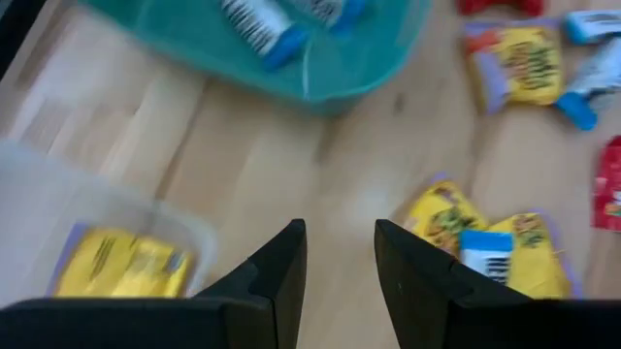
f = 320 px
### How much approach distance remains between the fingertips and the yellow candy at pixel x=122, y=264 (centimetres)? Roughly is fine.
7 cm

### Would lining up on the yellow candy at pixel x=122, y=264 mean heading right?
nope

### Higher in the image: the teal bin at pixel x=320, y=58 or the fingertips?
the teal bin at pixel x=320, y=58

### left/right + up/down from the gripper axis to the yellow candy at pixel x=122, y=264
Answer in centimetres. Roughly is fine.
left by 13 cm, then down by 6 cm

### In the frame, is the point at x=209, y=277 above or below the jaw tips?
below

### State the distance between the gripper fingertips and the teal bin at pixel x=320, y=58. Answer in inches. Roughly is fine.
7 in

